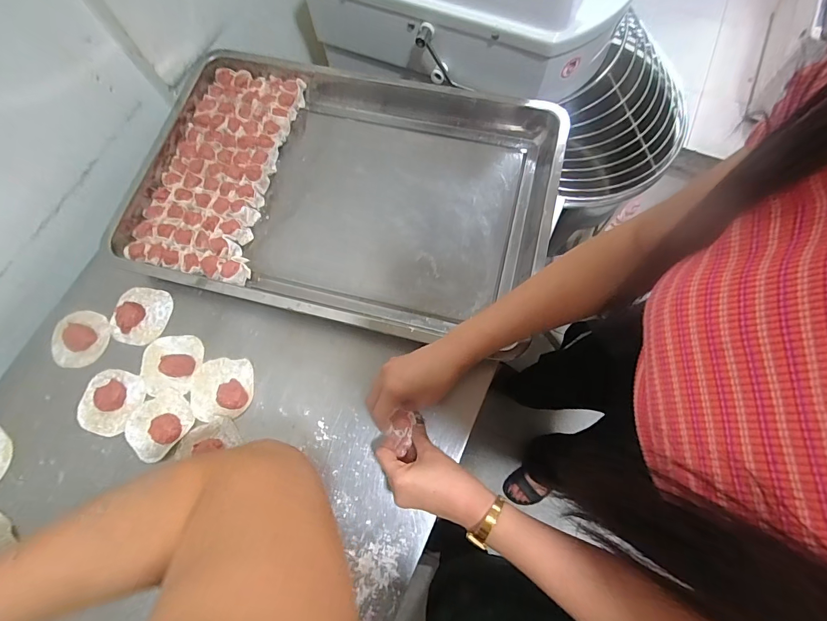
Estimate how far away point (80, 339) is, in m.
0.521
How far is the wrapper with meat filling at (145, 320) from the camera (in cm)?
54.0
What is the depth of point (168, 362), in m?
0.502
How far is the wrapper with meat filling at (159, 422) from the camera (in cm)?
49.0
